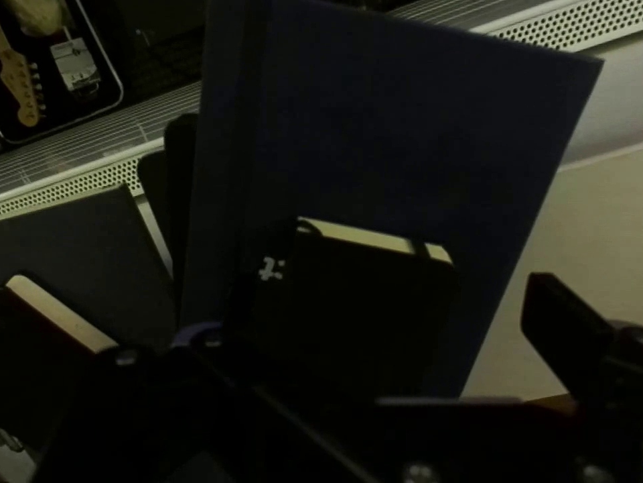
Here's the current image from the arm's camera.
Give me the range from the camera to the spot at [459, 108]. Reply in plain English.
Answer: Approximately 18.3 centimeters.
As seen in the photo, which lies farther from the camera: the small black book near [353, 301] or the spot at [101, 220]? Reply in plain English.
Answer: Farther: the spot at [101, 220]
What is the distance between the camera and the dark-blue book near [392, 128]? Reply in plain English.
Answer: It's 18.6 centimeters away.
How far back from the lens is the spot at [75, 68]? Reply in plain English.
Answer: That's 119.5 centimeters.
Tell which is farther away: the spot at [162, 186] or the spot at [532, 98]. Reply in plain English.
Answer: Farther: the spot at [162, 186]
